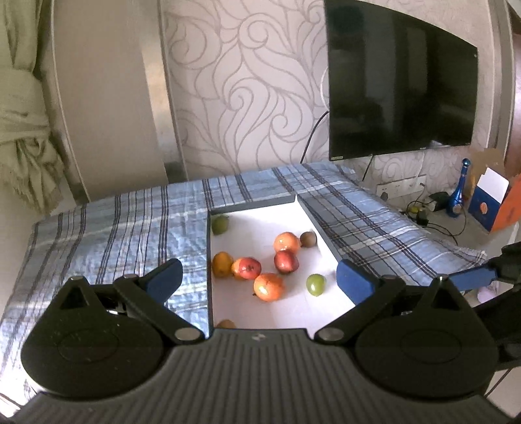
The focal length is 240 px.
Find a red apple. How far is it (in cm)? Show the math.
Pixel: (285, 259)
Endpoints: (282, 250), (289, 272)
Span in pixels = √((289 - 282)² + (272 - 250)²) = 23 px
Real span ≈ 3.2 cm
Depth = focal length · real span / span in pixels = 240 · 3.2 / 23 = 33.4 cm
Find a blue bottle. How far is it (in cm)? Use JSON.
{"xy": [455, 205], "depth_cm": 94.3}
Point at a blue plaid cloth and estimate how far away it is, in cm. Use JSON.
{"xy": [102, 240], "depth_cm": 44.6}
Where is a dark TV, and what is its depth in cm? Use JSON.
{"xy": [404, 78], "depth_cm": 65.9}
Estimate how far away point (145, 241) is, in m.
0.439
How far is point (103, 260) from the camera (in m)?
0.392
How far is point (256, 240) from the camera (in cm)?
41.2
